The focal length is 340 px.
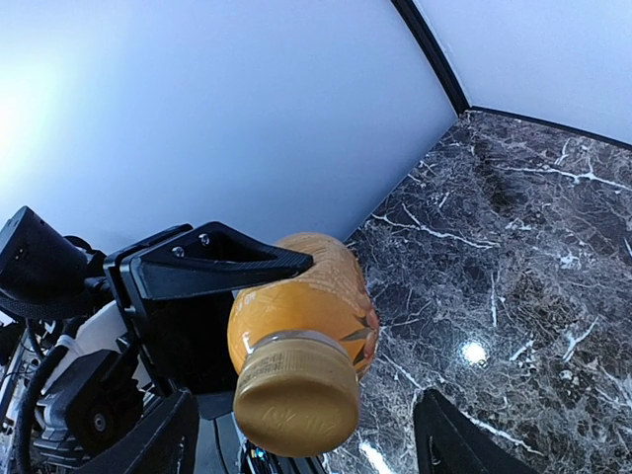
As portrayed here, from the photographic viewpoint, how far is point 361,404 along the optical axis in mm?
458

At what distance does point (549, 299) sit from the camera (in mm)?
364

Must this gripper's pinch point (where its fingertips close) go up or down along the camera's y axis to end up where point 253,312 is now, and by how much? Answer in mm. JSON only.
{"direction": "up", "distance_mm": 24}

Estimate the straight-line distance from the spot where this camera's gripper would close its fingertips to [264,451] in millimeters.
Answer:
520

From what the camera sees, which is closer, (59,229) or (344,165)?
(59,229)

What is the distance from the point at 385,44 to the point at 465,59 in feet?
0.586

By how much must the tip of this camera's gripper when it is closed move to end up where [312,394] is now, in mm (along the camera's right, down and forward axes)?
(1, -8, -5)

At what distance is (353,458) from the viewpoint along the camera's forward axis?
0.408 metres

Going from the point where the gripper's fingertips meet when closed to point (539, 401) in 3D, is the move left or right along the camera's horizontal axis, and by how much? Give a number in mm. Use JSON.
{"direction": "right", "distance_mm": 274}

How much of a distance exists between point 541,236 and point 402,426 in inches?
13.32

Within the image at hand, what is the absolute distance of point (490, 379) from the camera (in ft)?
1.184

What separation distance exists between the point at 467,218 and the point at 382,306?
0.209 metres

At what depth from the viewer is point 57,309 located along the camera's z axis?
6.84 inches

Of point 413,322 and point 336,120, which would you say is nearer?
point 413,322

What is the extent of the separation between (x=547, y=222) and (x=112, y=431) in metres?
0.554

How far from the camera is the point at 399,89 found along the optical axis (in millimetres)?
669

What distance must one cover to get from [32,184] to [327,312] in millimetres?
610

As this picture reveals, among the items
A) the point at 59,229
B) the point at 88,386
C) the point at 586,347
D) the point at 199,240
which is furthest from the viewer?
the point at 59,229

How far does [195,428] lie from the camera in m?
0.090

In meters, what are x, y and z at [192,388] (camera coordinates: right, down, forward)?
(-0.063, 0.082, 0.165)

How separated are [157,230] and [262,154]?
0.242 meters

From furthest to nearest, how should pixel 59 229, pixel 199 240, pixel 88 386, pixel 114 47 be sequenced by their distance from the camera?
pixel 59 229, pixel 114 47, pixel 199 240, pixel 88 386

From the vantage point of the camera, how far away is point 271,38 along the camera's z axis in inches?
20.94

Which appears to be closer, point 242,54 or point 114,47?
point 114,47

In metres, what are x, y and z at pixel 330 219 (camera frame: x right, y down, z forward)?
(0.051, -0.039, 0.728)

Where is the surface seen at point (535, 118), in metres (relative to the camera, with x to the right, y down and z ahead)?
(0.474, -0.248, 0.559)

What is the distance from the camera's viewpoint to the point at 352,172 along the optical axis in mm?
704
